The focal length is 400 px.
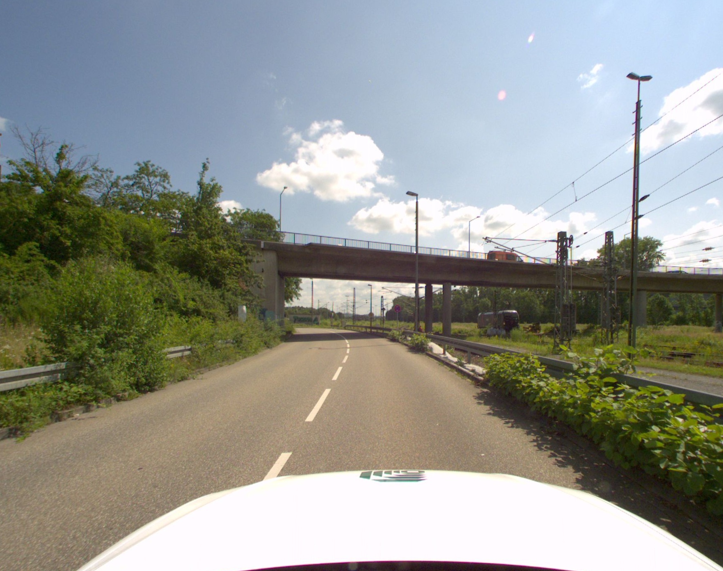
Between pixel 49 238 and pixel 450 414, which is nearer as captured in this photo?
pixel 450 414

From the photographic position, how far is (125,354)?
865 centimetres

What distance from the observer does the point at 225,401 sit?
779cm

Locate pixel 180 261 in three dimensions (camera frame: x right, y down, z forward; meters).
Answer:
(-10.96, -1.37, 25.25)

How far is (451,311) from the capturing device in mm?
45259

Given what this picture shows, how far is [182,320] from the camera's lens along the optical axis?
15.7 metres

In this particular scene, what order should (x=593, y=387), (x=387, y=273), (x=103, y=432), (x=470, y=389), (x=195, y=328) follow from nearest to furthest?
(x=593, y=387) → (x=103, y=432) → (x=470, y=389) → (x=195, y=328) → (x=387, y=273)

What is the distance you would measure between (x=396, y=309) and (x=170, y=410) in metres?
26.6

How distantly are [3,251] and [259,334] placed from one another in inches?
450

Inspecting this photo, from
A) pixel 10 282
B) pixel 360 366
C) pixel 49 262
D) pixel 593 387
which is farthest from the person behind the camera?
pixel 49 262

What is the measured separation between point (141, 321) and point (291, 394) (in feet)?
13.2

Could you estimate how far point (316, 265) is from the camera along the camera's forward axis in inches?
1499

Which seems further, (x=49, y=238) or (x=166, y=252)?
(x=166, y=252)

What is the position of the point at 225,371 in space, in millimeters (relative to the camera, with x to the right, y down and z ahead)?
(-4389, 2774, 13039)

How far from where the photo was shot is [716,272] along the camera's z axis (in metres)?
54.7

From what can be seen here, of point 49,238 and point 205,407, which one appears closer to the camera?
point 205,407

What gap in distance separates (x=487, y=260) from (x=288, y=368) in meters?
32.9

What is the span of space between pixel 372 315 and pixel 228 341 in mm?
35520

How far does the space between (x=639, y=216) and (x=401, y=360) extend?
39.4 ft

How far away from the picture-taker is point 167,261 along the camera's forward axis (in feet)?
81.4

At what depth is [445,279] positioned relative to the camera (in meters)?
45.0

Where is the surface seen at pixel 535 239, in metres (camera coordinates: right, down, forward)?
(10.18, -2.62, 22.90)

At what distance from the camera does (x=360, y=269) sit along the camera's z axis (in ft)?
132
